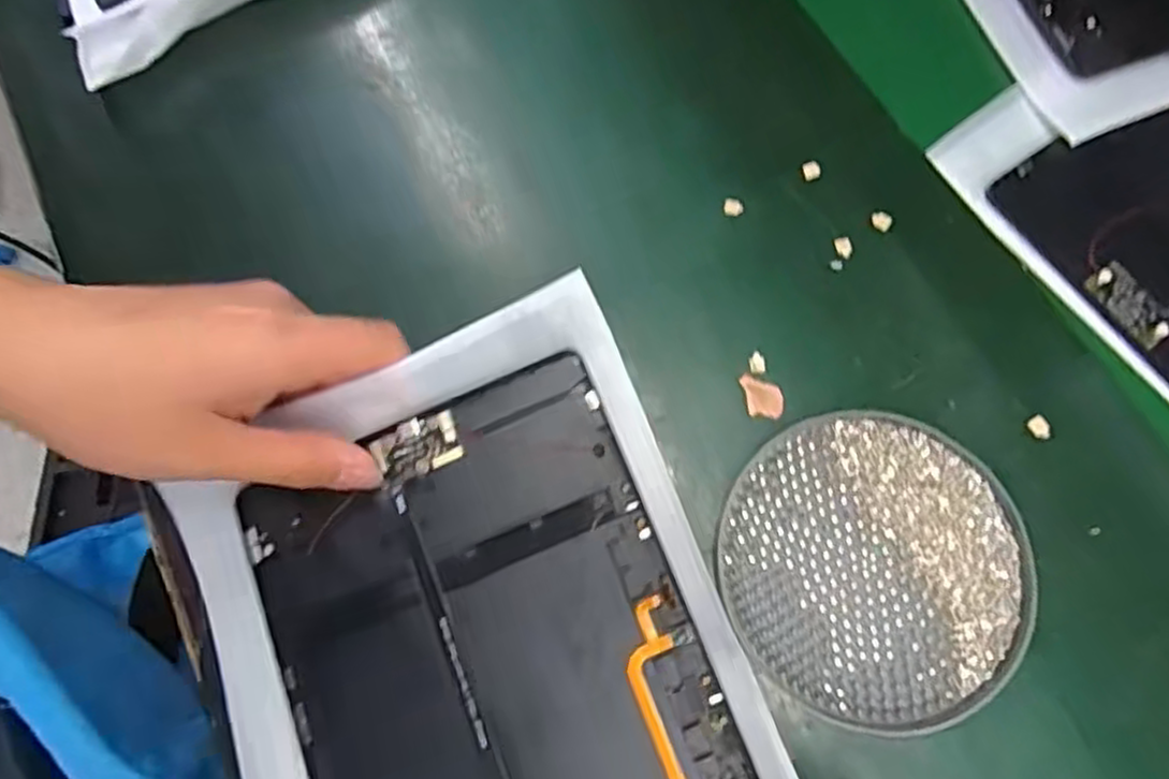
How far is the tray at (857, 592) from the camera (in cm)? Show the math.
Edges: (876, 412), (876, 735)
Physical span: about 12.6 cm
Apparent span = 735 - 412 = 323 px
Focal length: about 750 px
Distance from the camera = focal length * physical span / apparent span = 750 * 12.6 / 323 = 29.3 cm
